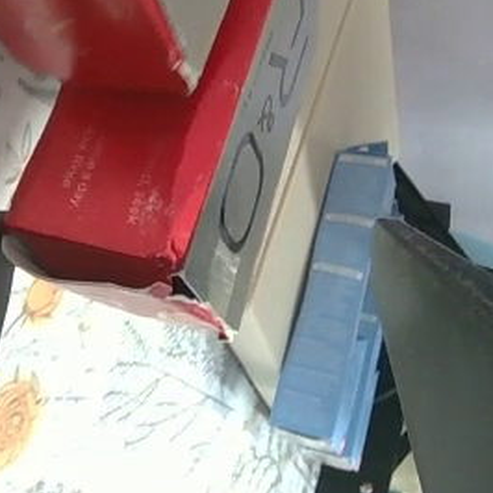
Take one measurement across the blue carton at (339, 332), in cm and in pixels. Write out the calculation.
Actual size ≈ 17.2 cm
Edge pixels: (312, 450), (383, 143)
Size in pixels = √((383 - 312)² + (450 - 143)²) = 315 px
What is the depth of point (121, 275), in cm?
12.6
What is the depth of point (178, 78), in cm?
12.3
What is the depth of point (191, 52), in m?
0.12
